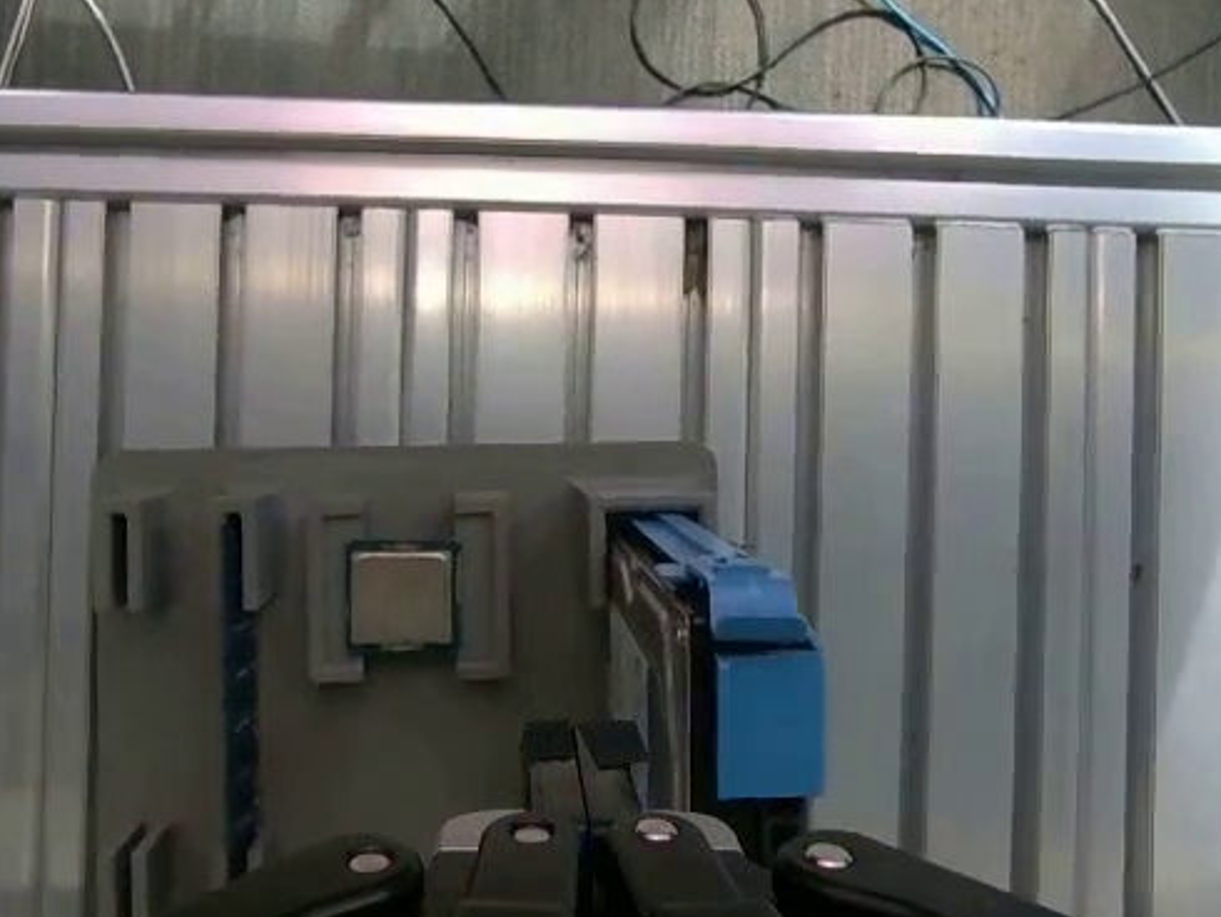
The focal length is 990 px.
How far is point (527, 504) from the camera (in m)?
0.33
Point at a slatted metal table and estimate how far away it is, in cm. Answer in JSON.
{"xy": [1020, 527], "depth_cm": 34.6}
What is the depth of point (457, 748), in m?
0.33
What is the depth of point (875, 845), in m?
0.11
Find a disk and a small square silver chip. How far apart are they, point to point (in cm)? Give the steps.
Disk: at (659, 624), depth ~ 20.7 cm
Small square silver chip: at (399, 591), depth ~ 31.6 cm
Offset across the image ~ 6.8 cm
Depth offset = 31.6 - 20.7 = 10.9 cm
Total distance = sqrt(offset across the image**2 + depth offset**2) = sqrt(6.8**2 + 10.9**2) = 12.8 cm
